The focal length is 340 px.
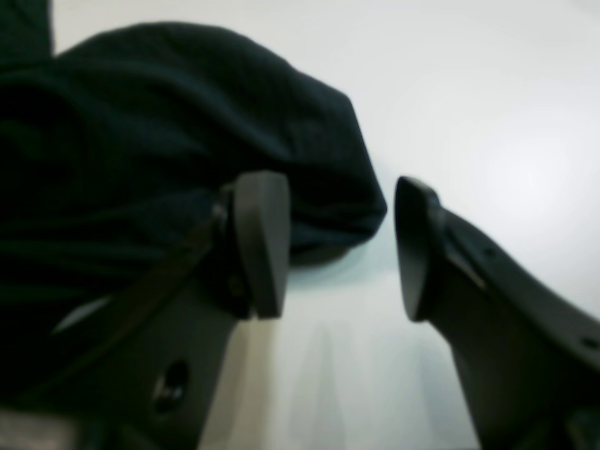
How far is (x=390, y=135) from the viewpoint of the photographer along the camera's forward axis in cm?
19.2

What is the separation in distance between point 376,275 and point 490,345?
0.371ft

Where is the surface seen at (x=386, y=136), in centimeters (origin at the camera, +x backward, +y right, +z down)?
(-19.3, 5.0, -5.1)

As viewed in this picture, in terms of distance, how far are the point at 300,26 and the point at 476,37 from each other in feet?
0.356

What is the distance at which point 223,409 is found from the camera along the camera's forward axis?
173 mm

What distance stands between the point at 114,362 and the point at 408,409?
0.151 meters

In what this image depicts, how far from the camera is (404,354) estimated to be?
16.8cm

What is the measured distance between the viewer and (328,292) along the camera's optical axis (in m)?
0.179

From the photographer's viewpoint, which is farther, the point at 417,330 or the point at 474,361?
the point at 417,330

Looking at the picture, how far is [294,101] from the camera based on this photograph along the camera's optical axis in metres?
0.154

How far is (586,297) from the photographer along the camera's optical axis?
16.2 centimetres

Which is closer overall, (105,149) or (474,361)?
(474,361)

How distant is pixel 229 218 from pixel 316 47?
0.162m

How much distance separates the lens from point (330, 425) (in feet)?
0.544

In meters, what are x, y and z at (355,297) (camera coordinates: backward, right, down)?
(-0.177, 0.029, 0.038)

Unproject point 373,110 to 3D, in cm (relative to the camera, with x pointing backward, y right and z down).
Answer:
(-19.7, 4.3, -6.7)

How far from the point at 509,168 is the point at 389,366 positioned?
0.417 ft

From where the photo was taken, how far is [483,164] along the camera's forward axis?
0.183m

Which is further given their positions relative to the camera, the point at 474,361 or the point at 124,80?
the point at 124,80

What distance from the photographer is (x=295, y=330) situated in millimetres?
176
